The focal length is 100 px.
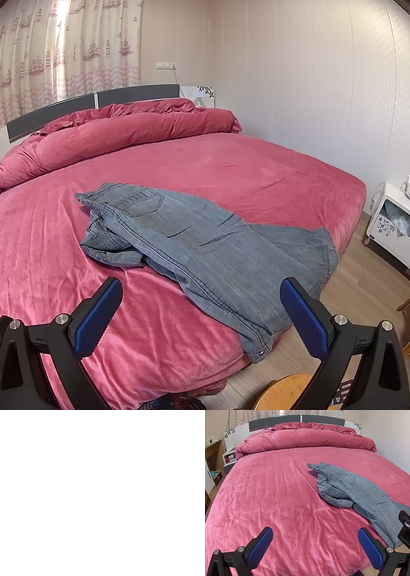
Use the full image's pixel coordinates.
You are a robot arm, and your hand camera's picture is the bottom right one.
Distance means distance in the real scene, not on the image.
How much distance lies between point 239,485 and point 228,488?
0.285 feet

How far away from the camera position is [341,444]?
1000 millimetres

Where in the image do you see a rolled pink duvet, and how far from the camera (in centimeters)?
[306,438], 89.5 centimeters

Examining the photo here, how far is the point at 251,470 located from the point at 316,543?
591 mm

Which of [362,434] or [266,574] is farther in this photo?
[362,434]

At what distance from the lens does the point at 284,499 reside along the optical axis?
39.4cm

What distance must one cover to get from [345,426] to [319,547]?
7.813ft

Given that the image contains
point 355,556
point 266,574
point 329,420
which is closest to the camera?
point 266,574

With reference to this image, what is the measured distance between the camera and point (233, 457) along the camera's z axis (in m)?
1.379

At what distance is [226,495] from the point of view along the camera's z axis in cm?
41.8

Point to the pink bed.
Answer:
[276,498]

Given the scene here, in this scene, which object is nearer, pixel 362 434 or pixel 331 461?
pixel 331 461

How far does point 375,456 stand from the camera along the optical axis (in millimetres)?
934

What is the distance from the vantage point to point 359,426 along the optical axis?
1866mm

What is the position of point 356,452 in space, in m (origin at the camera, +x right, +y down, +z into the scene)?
(0.524, -0.448, 0.951)

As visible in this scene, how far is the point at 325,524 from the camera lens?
0.320 m

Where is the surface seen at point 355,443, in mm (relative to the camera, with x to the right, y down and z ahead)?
(570, -609, 1031)

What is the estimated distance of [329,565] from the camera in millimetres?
220

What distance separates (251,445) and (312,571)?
1073 millimetres
